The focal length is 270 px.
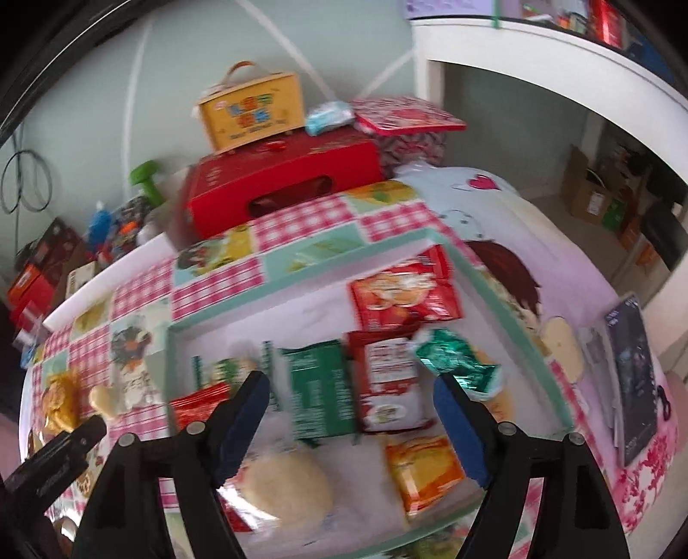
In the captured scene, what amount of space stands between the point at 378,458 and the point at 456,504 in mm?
69

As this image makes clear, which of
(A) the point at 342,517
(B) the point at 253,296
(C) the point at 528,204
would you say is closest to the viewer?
(A) the point at 342,517

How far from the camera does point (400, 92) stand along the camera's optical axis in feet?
1.734

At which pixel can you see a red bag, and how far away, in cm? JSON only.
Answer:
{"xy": [406, 296], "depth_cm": 20.6}

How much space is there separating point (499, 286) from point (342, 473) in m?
0.217

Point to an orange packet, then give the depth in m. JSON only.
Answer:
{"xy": [424, 473], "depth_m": 0.125}

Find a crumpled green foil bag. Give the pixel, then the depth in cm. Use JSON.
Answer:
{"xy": [461, 366], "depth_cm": 15.2}

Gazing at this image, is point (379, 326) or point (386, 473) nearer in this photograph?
point (386, 473)

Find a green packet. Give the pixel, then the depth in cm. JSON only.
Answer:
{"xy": [317, 396], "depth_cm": 17.2}

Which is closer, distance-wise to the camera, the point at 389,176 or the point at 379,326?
the point at 379,326

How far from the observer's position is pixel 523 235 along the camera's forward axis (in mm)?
269

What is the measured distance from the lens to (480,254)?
0.836ft

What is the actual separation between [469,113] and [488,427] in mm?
907

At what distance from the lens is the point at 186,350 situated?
23.5 centimetres

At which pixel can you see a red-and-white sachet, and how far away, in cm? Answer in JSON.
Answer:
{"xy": [386, 382], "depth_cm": 17.3}

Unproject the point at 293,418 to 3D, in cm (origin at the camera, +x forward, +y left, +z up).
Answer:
(16.5, 3.7, -7.8)

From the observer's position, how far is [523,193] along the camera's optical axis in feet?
3.236

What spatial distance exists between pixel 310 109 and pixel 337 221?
0.342m

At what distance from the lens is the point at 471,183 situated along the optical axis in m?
0.344

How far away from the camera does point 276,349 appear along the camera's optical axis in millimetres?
227

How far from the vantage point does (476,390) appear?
0.139 m

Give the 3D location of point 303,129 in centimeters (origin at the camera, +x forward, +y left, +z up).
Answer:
(47.6, 9.7, 37.5)
